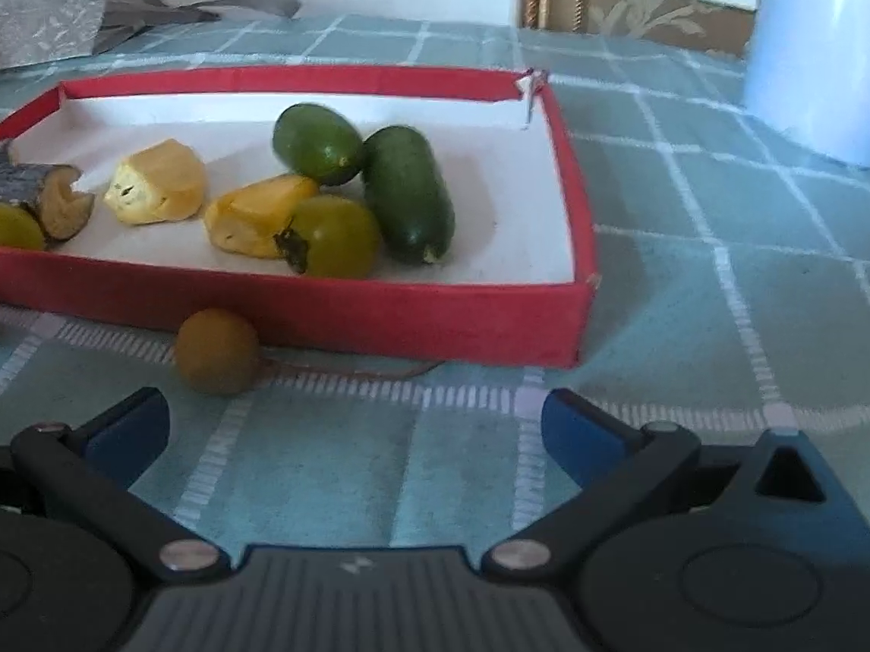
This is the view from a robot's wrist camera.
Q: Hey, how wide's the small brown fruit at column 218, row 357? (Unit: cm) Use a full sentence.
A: Side to side, the width of the small brown fruit at column 218, row 357 is about 2.6 cm.
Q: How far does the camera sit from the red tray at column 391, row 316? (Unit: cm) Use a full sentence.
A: In this image, the depth of the red tray at column 391, row 316 is roughly 16.8 cm.
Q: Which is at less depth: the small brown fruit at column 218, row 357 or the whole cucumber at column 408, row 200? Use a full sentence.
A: The nearer to the camera, of the small brown fruit at column 218, row 357 and the whole cucumber at column 408, row 200, is the small brown fruit.
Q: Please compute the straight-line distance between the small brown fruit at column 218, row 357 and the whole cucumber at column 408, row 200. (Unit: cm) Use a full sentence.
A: In the real scene, the small brown fruit at column 218, row 357 and the whole cucumber at column 408, row 200 are separated by 9.1 cm, point to point.
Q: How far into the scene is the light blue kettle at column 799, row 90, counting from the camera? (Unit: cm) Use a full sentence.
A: From the lens, the light blue kettle at column 799, row 90 is about 31.6 cm away.
